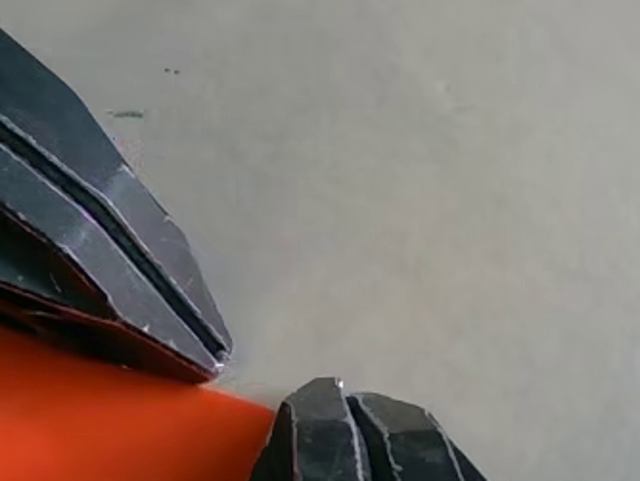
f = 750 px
Prompt: How far away from the viewer does the spot at (512, 263) sit, in centimeters?
Response: ~12.2 centimetres

Prompt: Is the separation between the spot at (322, 250) and the camera under 24 centimetres? Yes or no?
Response: yes

Prompt: Please compare the spot at (568, 476) and the spot at (219, 115) and say which is nearer to the camera.
Response: the spot at (568, 476)

Prompt: Less than 8.3 centimetres between the lens and the spot at (376, 263)? Yes or no?
Response: no

Prompt: Guess how far the spot at (391, 420) is from the lens. Measure in centimeters.
Response: ~7.9 centimetres

